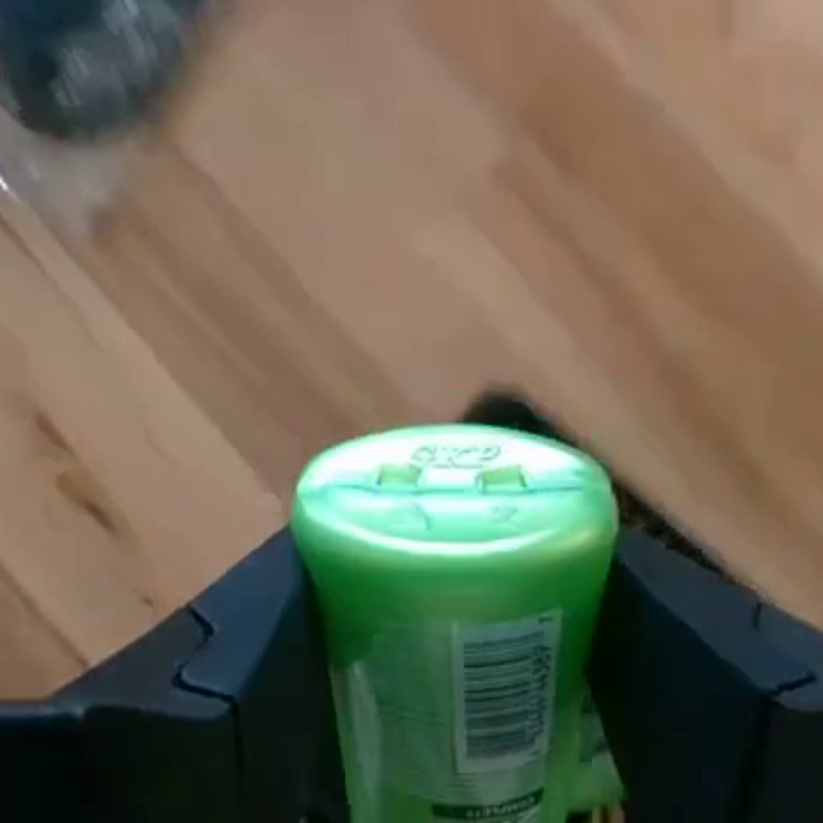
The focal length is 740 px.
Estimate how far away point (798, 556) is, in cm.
20.5
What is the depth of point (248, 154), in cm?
23.6
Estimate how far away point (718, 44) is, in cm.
20.9
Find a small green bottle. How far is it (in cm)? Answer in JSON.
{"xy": [456, 549], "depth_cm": 7.6}
